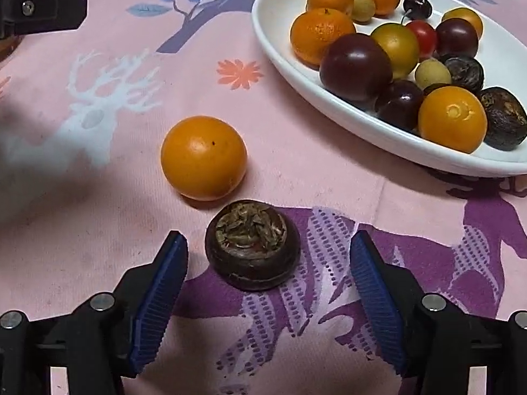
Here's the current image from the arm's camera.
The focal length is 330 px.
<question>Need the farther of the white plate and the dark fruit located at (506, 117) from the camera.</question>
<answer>white plate</answer>
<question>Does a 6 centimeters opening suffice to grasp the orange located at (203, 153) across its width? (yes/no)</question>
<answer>Yes</answer>
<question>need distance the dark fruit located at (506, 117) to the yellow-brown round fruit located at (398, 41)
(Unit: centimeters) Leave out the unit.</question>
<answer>8.4</answer>
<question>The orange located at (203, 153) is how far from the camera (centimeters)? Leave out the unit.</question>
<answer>13.4</answer>
